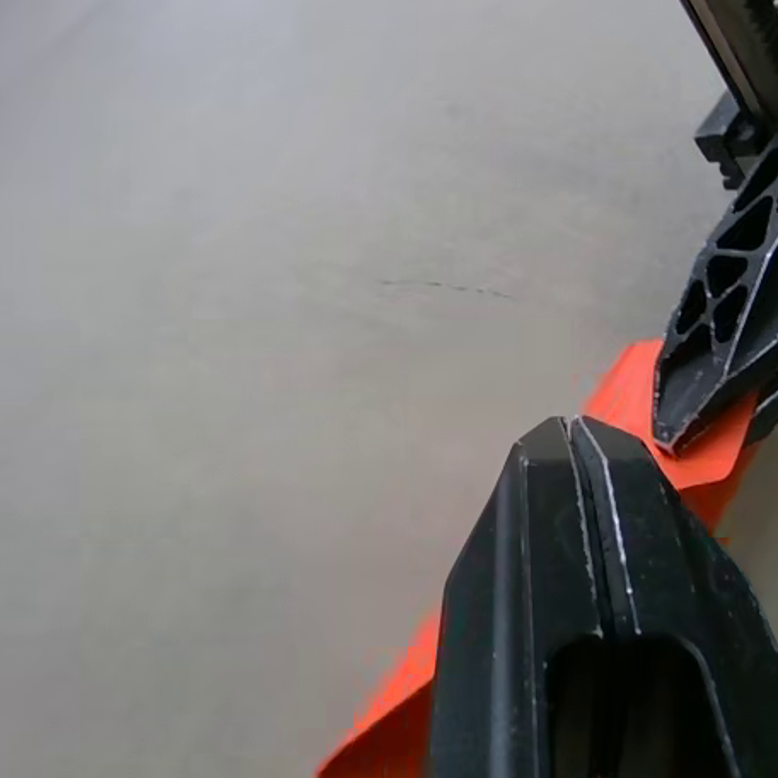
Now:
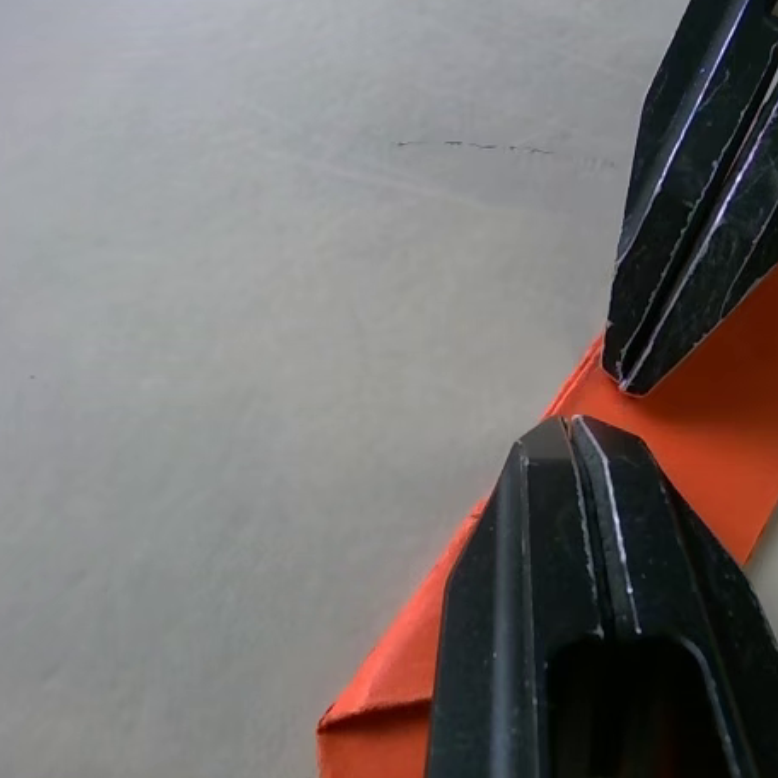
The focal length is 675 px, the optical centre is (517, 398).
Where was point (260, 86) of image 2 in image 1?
[275, 223]
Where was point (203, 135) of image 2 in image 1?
[226, 264]
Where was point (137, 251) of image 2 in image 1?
[167, 362]
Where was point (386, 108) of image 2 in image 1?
[379, 250]
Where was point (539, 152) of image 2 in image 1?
[502, 296]
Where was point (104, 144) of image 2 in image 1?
[143, 266]
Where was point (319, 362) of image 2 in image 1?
[314, 465]
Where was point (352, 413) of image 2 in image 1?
[339, 509]
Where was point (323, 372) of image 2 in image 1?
[317, 474]
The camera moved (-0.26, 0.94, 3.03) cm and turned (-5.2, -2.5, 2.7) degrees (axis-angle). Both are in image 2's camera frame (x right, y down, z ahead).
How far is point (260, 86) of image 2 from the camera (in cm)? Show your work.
In image 1: (275, 223)
Lens distortion: small
With the camera's turn undone = (275, 223) rotated by (5.2, 2.5, -2.7) degrees = (292, 170)
Parallax in y = 170 − 86 = 84 px
Pixels from centre = 170 − 398 = -228 px
Depth = (focal length × move down − pixels from centre × move ahead) / parallax = (675 × 0.94 − (-228) × 3.03) / 84 = (634.5 − (-690.84)) / 84 = 1325.34 / 84 = 15.8 cm
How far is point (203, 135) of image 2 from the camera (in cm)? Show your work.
In image 1: (226, 264)
Lens distortion: small
With the camera's turn undone = (226, 264) rotated by (5.2, 2.5, -2.7) degrees = (247, 215)
Parallax in y = 215 − 135 = 80 px
Pixels from centre = 215 − 398 = -183 px
Depth = (focal length × move down − pixels from centre × move ahead) / parallax = (675 × 0.94 − (-183) × 3.03) / 80 = (634.5 − (-554.49)) / 80 = 1188.99 / 80 = 14.9 cm
